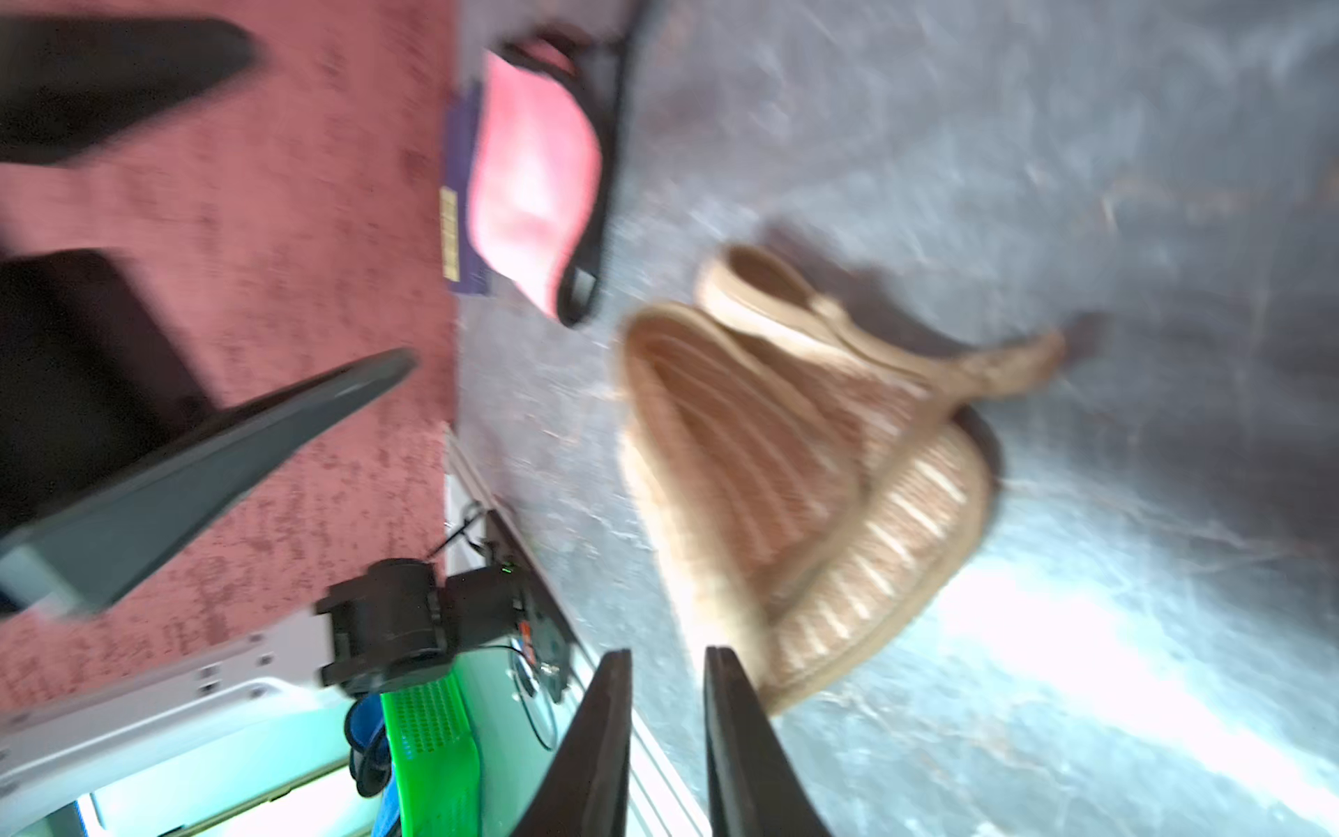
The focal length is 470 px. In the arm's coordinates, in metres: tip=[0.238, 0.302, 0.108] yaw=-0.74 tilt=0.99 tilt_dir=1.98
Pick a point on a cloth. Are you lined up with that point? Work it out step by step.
Cloth: at (796, 472)
Going straight down, the gripper lands at: (908, 563)
Error right in the picture: about -0.034 m
Error up in the picture: about 0.023 m
Picture right, in the arm's axes = (cos(yaw), sin(yaw)) = (cos(-0.74), sin(-0.74)) = (0.738, -0.674)
Picture up, in the arm's axes = (-sin(yaw), cos(yaw)) = (0.674, 0.738)
Move = error right * picture right + error up * picture up = -0.034 * (0.738, -0.674) + 0.023 * (0.674, 0.738) = (-0.010, 0.040) m
Target = tip + move = (0.238, 0.302) + (-0.010, 0.040) = (0.228, 0.342) m
Distance to move = sqrt((-0.010)^2 + 0.040^2) = 0.041 m
Lined up (within 0.02 m)? 0.041 >= 0.02, so no
